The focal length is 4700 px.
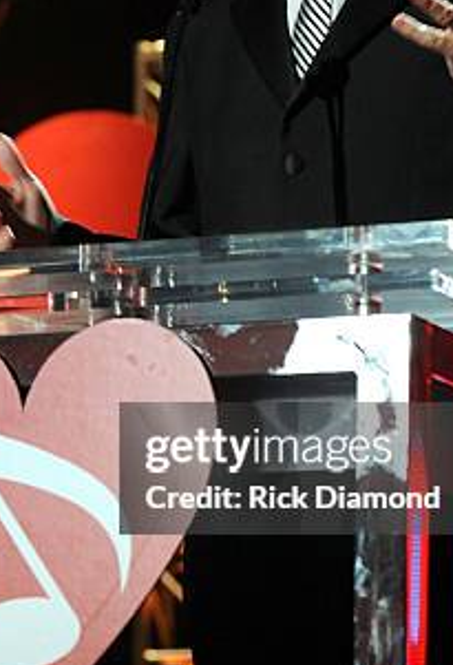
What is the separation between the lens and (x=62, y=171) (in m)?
9.96

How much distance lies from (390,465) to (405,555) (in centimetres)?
8

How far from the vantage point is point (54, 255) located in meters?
4.03

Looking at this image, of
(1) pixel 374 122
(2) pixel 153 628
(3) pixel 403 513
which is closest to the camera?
(3) pixel 403 513

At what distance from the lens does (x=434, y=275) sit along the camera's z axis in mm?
3819

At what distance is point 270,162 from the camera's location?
5076 mm

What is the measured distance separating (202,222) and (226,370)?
137 cm

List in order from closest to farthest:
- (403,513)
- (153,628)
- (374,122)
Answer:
1. (403,513)
2. (374,122)
3. (153,628)

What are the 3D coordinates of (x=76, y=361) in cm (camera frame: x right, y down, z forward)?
(-13, 2, 396)

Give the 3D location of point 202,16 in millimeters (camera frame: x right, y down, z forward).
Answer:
(-28, -368, 5474)

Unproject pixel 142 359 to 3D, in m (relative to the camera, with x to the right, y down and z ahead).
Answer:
(-0.07, 0.02, 3.90)

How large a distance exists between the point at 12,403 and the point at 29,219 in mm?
1149

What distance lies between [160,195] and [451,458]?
5.23 feet

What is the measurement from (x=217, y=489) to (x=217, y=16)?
64.0 inches

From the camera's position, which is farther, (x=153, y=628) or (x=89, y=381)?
(x=153, y=628)

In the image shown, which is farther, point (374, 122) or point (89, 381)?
point (374, 122)

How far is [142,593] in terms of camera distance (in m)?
3.95

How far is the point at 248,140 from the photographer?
5.15 meters

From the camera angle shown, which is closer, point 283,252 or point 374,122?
point 283,252

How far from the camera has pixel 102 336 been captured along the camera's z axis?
3946mm

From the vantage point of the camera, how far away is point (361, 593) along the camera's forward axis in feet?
12.2

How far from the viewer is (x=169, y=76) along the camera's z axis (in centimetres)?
552

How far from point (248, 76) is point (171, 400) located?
4.68ft
